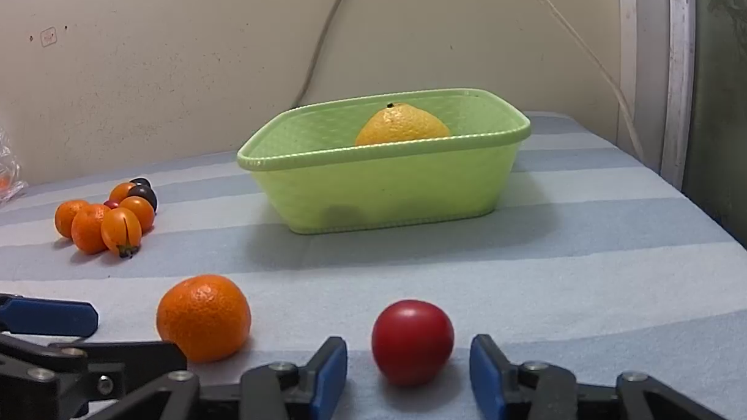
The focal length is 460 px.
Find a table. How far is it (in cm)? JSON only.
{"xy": [631, 287], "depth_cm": 19.1}
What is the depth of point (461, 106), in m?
0.373
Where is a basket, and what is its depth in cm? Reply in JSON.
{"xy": [383, 188], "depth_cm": 24.6}
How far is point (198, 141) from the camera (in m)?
0.532
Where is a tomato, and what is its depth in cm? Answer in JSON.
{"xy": [412, 342], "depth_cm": 13.4}
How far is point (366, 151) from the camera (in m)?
0.227
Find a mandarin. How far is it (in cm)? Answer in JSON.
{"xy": [203, 317], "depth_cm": 16.3}
